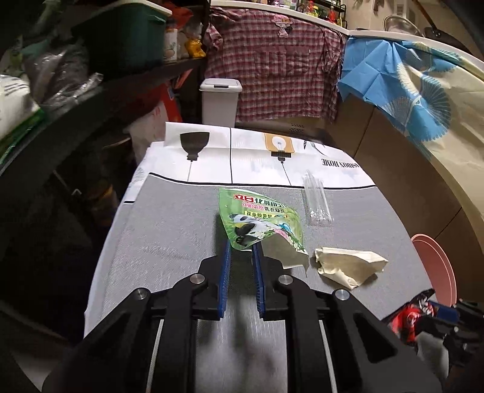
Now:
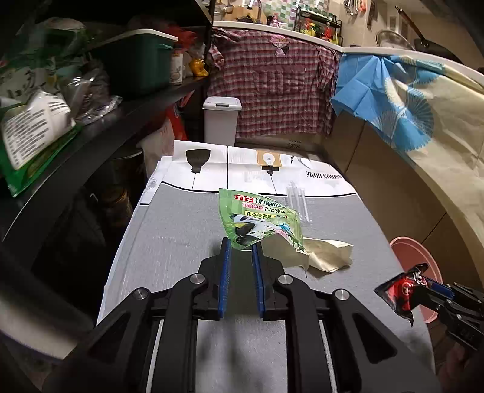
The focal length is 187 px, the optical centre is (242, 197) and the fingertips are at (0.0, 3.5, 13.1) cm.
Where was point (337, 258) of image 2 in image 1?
[366, 273]
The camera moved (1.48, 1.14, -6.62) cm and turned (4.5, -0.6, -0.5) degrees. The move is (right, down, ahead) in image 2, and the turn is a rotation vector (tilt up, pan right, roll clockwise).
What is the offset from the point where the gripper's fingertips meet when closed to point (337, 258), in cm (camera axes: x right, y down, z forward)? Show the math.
In image 1: (366, 273)
Lens distortion: too large to triangulate
Depth: about 22.7 cm
Right of the camera: about 13.4 cm
Down from the camera: about 8.6 cm
From the fingertips = (right, down, depth) - fingertips = (13.4, 8.6, 22.7) - (0.0, 3.5, 13.1) = (13.4, 5.1, 9.6) cm
Would closing now pinch that exact spot? no
